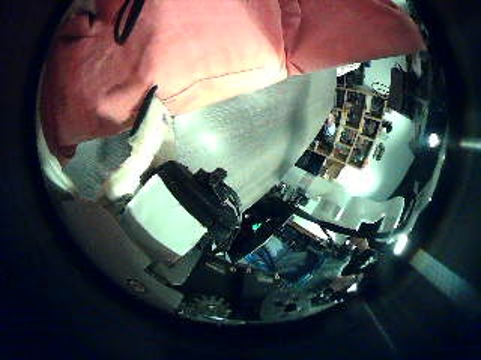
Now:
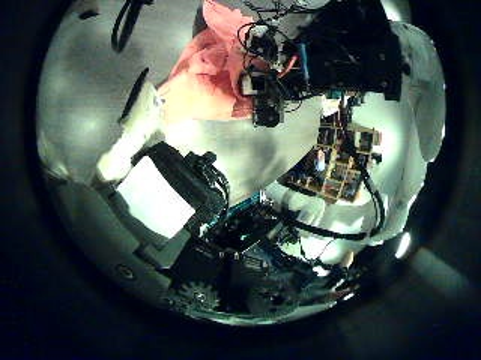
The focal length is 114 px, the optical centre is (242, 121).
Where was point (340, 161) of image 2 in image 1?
[350, 125]
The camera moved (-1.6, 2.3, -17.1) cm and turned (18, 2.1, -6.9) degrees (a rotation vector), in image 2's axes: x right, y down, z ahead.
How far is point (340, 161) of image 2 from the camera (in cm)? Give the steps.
In image 1: (350, 125)
Lens distortion: too large to triangulate
Estimated depth ≈ 170.7 cm
